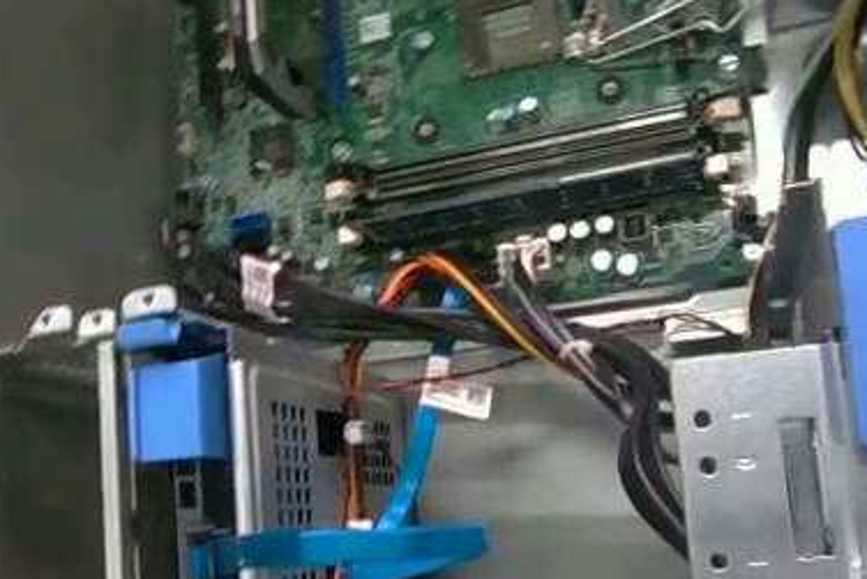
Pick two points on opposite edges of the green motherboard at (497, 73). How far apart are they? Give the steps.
True size ≈ 25.0 cm
Endpoints: (181, 73), (745, 73)
Apparent size = 745 - 181 = 564 px
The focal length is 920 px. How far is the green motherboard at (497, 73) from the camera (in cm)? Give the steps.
Depth = focal length · true size / apparent size = 920 · 25.0 / 564 = 40.8 cm
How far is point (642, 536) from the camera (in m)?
0.358
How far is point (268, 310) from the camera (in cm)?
33.1
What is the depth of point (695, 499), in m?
0.196
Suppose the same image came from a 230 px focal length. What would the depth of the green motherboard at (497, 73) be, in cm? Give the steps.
Depth = focal length · true size / apparent size = 230 · 25.0 / 564 = 10.2 cm
